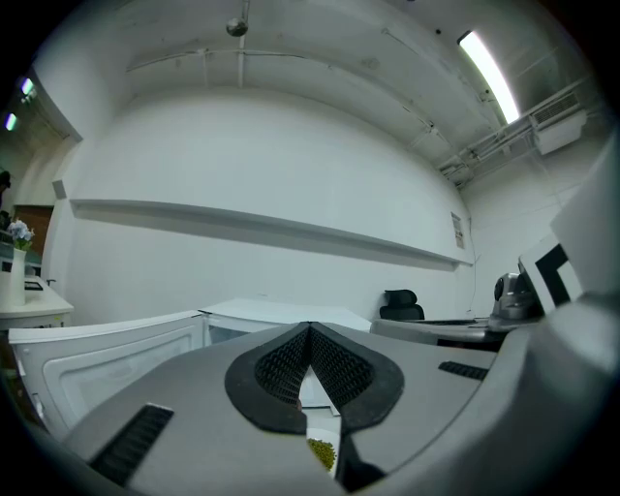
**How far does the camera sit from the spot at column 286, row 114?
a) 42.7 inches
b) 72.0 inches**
a) 42.7 inches

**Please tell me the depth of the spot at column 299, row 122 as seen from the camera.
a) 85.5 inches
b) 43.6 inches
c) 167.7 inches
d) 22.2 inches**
b) 43.6 inches

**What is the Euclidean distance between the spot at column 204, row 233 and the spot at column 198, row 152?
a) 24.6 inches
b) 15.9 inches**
a) 24.6 inches

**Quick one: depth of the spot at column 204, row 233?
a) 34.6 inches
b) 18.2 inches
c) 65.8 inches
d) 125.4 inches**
a) 34.6 inches

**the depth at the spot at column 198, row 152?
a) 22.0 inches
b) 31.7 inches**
b) 31.7 inches

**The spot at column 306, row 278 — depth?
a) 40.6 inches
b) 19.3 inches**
a) 40.6 inches

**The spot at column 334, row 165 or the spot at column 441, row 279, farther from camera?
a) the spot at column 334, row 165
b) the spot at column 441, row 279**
b) the spot at column 441, row 279

